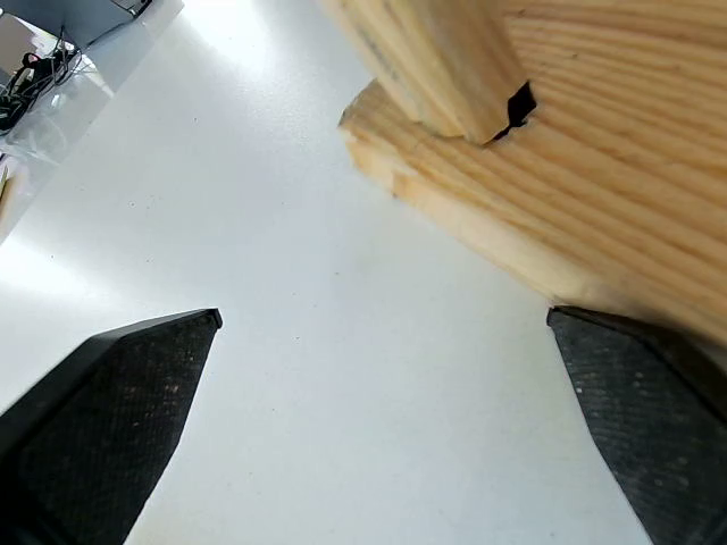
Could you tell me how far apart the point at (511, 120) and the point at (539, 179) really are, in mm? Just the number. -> 23
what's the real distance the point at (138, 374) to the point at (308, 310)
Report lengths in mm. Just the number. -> 75
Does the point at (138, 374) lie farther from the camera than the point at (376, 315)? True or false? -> False
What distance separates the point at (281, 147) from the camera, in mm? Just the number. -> 197
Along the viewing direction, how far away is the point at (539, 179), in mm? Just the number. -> 95
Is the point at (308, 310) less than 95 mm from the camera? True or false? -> False
